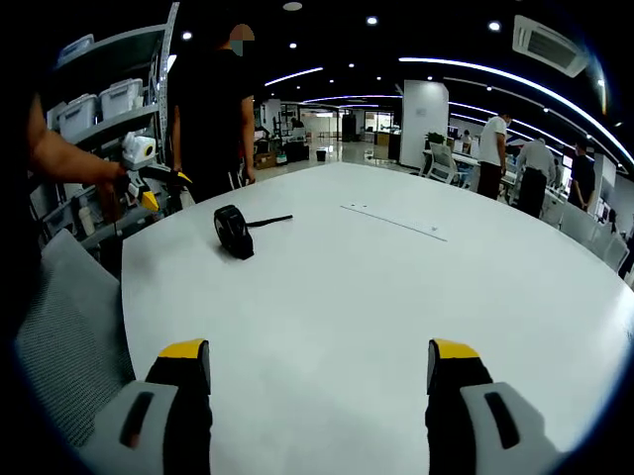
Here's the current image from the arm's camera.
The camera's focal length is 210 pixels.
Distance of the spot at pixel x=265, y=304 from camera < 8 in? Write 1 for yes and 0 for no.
0
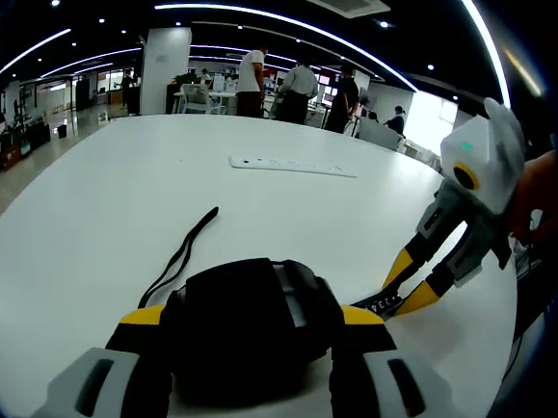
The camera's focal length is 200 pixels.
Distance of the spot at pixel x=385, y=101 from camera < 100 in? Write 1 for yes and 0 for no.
0
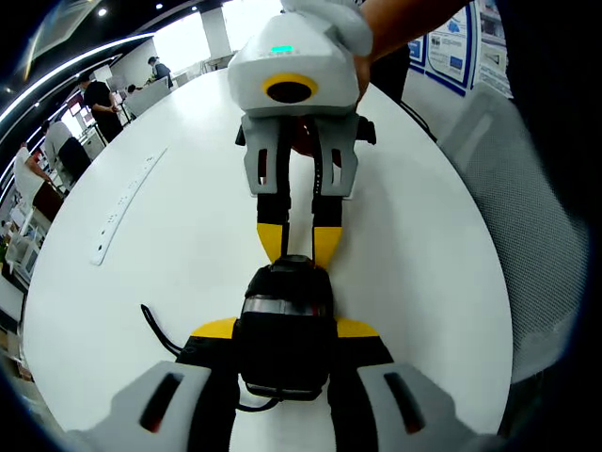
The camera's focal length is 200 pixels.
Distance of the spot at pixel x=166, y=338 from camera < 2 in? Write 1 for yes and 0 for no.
0
